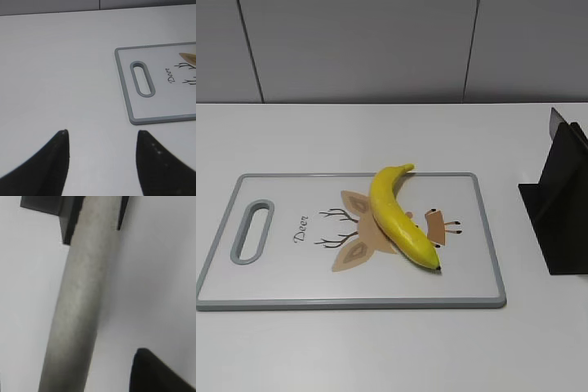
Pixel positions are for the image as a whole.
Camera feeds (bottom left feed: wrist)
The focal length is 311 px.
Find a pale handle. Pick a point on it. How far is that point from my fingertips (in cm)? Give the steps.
Where the fingertips would meet: at (66, 376), depth ≈ 12.1 cm
Pale handle: at (78, 311), depth ≈ 11.1 cm
Forward = object depth - fingertip depth = 11.1 - 12.1 = -1.0 cm
Right of the fingertips ≈ 0.4 cm
Down from the fingertips ≈ -2.5 cm
Total distance = sqrt(forward^2 + right^2 + down^2) = sqrt((-1.0)^2 + 0.4^2 + (-2.5)^2) = 2.7 cm
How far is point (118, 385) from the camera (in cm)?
30.3
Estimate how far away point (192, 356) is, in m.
0.295
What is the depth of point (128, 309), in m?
0.271
